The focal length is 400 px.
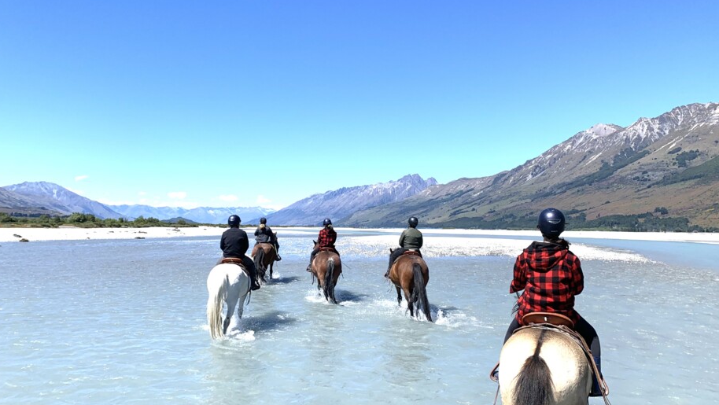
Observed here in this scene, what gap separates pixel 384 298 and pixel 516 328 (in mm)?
11874

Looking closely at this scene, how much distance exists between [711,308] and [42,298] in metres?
26.6

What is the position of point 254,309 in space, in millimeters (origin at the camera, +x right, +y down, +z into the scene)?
(-4150, 4240, 15647)

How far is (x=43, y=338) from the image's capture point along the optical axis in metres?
10.8

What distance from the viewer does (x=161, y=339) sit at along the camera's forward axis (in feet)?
36.3

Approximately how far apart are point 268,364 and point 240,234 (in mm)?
4834

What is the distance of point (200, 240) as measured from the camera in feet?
219

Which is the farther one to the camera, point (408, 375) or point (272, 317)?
point (272, 317)

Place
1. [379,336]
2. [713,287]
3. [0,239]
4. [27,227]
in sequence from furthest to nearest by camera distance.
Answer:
[27,227] → [0,239] → [713,287] → [379,336]

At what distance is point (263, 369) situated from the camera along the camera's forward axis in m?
9.07

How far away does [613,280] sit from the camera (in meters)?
23.2

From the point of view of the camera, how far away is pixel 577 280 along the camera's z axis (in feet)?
18.9

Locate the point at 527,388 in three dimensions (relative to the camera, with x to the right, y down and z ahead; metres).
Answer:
(1.89, 2.10, 4.46)

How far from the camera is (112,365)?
9079 mm

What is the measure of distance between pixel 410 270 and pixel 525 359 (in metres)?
9.15

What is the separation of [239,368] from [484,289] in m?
14.3

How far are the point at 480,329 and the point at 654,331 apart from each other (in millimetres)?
5314

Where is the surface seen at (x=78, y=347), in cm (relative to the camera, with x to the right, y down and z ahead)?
(-726, 375, 1022)

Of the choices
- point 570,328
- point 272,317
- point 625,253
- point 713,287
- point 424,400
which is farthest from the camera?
point 625,253

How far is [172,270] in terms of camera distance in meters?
25.8

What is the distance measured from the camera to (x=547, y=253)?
5762 millimetres

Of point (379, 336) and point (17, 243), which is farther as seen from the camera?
point (17, 243)
